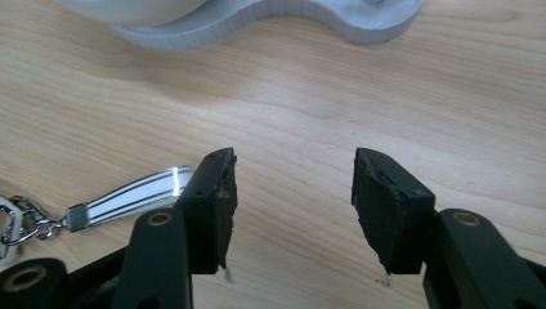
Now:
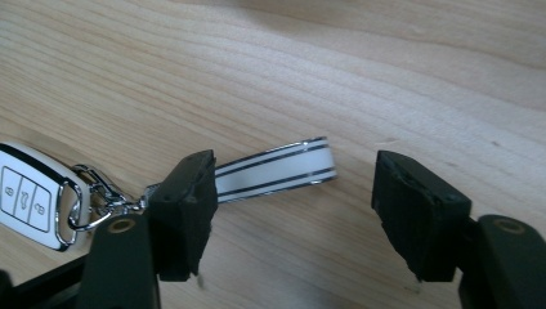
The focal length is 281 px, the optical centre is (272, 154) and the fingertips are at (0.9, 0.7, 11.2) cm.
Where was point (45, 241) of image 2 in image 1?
out of view
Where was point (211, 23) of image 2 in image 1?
[123, 91]
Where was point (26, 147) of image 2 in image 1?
out of view
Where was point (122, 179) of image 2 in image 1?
[51, 205]
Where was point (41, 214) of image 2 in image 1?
out of view
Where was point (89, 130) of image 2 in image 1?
[27, 169]
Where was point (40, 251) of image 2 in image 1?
out of view
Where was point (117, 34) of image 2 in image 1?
[54, 98]
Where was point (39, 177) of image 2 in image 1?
out of view
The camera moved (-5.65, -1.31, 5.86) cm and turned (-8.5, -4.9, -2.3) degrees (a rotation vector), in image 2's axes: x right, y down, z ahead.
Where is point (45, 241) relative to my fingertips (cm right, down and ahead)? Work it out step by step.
Match in image 1: out of view, so can't triangulate
Estimated depth ≈ 14.9 cm
Right of the camera ≈ -12.2 cm
Down from the camera ≈ 4.7 cm
Offset = (right, down, depth) − fingertips = (-12.2, 4.7, 14.9) − (0.9, 0.7, 11.2) = (-13.1, 4.0, 3.7) cm
Between the fingers? no
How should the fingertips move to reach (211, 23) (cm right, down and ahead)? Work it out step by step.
Match in image 1: (123, 91)
Lens distortion: small
Without the rotation = (123, 91) rotated by (8.5, 4.9, 2.3) degrees = (150, 43)
Parallax in x = 150 − 211 = -61 px
Pixels from centre = 150 − 272 = -122 px
Depth = (focal length × move right − pixels from centre × move ahead) / parallax = (281 × (-5.65) − (-122) × 5.86) / (-61) = (-1587.65 − (-714.92)) / (-61) = -872.73 / (-61) = 14.3 cm
Right of the camera = (x − centre x) × depth / focal length = (211 − 272) × 14.3 / 281 = -3.1 cm
Down from the camera = (y − centre y) × depth / focal length = (23 − 154) × 14.3 / 281 = -6.7 cm
Offset = (right, down, depth) − fingertips = (-3.1, -6.7, 14.3) − (0.9, 0.7, 11.2) = (-4.0, -7.4, 3.1) cm
Between the fingers? no
